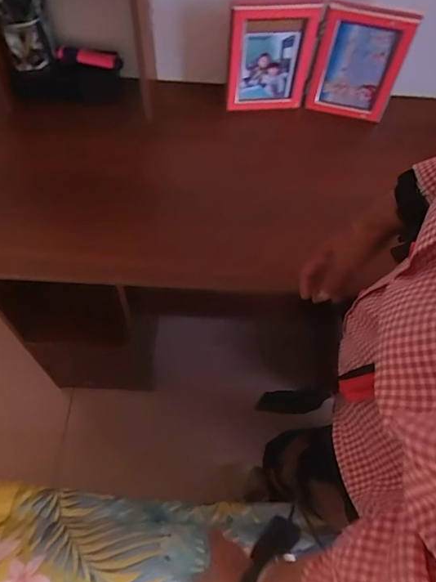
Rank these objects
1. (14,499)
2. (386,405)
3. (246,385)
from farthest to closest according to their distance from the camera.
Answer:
1. (246,385)
2. (14,499)
3. (386,405)

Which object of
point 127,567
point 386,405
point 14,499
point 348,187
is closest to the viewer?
point 386,405

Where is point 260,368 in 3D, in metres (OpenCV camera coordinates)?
(0.119, 0.214, 1.302)

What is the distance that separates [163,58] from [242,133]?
18.6cm

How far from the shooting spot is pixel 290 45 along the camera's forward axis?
0.747 m

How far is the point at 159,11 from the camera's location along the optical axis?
2.399 feet

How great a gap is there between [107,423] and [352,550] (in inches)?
45.53

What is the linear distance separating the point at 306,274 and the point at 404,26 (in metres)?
0.417

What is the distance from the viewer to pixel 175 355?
1346 millimetres

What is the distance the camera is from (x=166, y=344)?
4.421 feet

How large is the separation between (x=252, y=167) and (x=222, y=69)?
0.210m

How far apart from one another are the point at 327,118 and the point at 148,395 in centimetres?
87.3

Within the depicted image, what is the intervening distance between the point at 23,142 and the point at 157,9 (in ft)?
0.984

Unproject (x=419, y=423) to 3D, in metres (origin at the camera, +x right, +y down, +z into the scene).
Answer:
(0.091, 0.060, 0.212)

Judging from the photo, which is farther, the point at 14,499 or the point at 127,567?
the point at 14,499

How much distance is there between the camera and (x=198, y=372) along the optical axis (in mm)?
1335

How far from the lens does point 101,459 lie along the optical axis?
4.479 feet

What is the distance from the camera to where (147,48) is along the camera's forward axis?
2.589 feet

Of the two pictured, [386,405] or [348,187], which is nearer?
[386,405]

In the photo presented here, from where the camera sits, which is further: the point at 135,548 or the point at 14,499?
the point at 14,499

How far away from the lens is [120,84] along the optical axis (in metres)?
0.851

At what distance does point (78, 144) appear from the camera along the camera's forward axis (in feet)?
2.582

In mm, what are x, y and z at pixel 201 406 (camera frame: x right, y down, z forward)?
(-47, 325, 1323)
